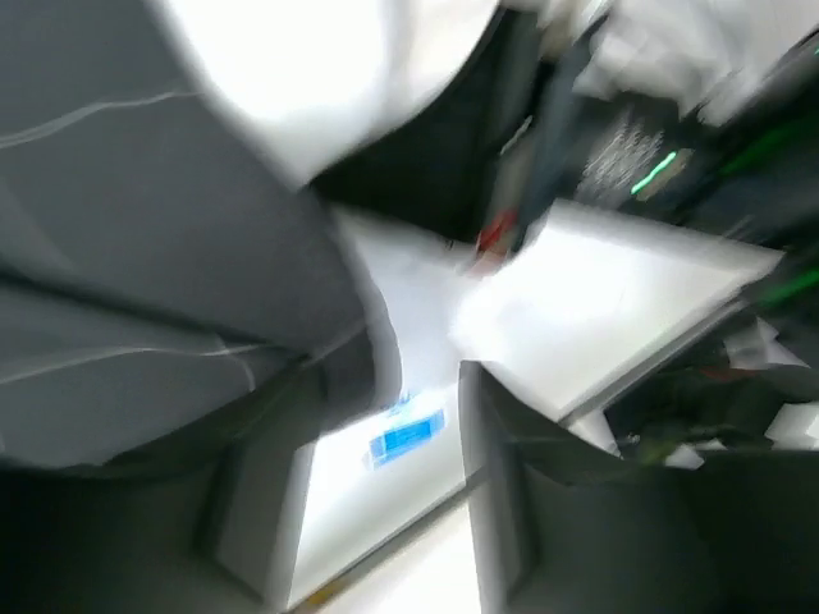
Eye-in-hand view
Q1. If the centre marker had to be moved to sit on the grey case at (155,294), should the marker go left or right?
A1. left

Q2. To reach the grey case at (155,294) from the image centre, should the gripper move away from or towards the image's right edge?
A2. away from

